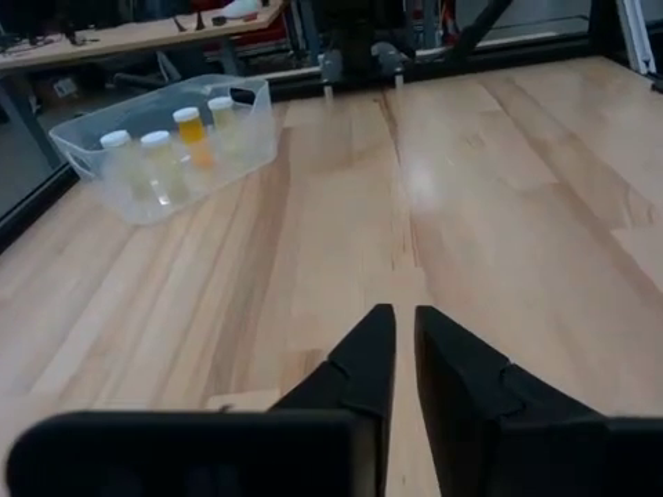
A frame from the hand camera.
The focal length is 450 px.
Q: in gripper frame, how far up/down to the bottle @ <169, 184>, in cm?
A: down: 2.9
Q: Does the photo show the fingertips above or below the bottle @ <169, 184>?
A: below
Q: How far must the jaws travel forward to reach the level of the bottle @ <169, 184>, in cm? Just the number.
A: 33.2
